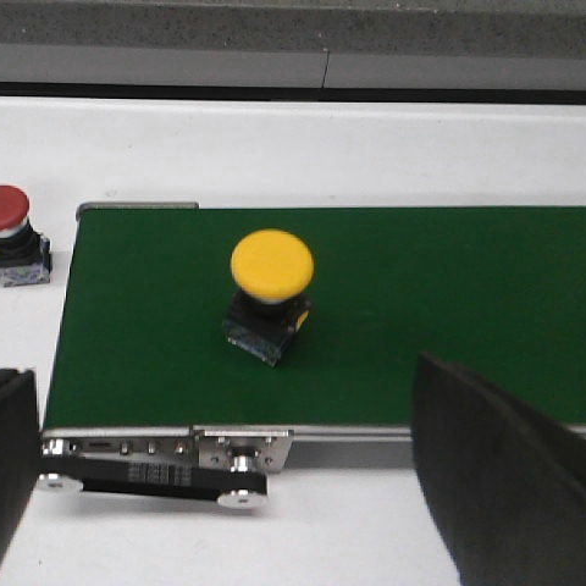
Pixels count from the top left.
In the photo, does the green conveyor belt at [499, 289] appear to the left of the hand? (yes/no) no
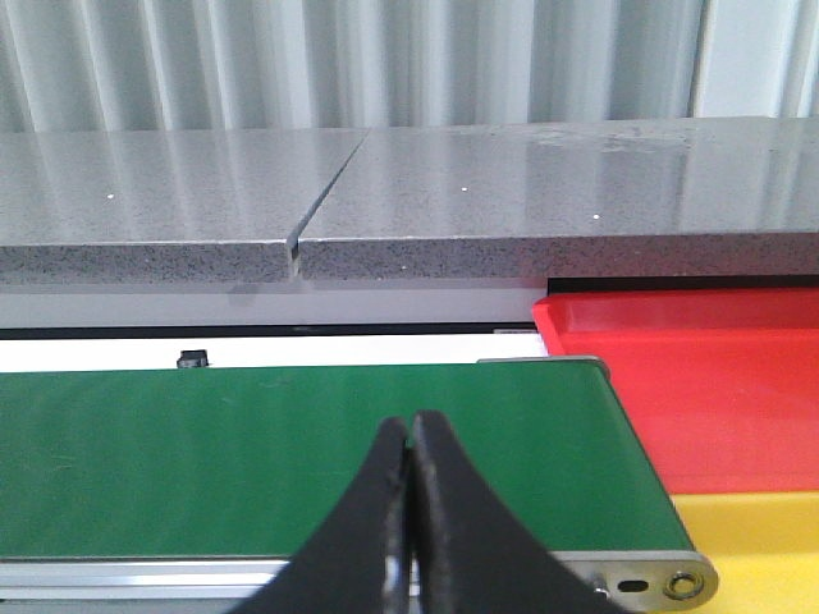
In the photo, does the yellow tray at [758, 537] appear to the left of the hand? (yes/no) no
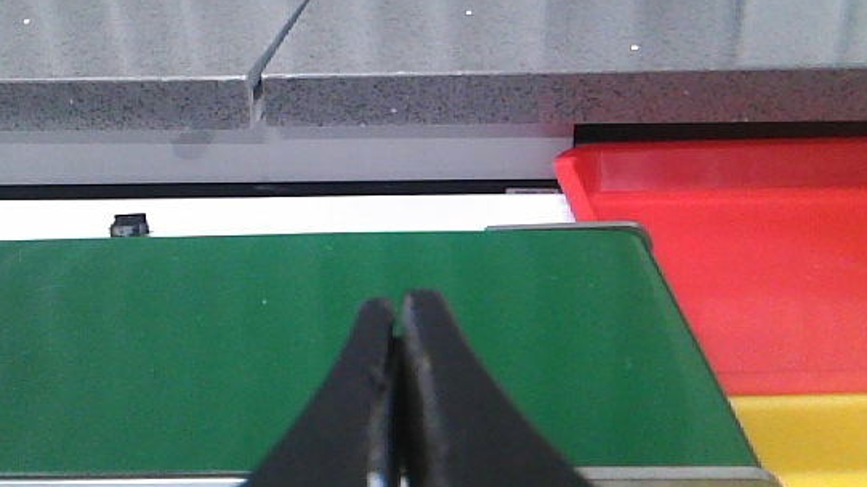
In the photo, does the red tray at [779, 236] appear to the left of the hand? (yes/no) no
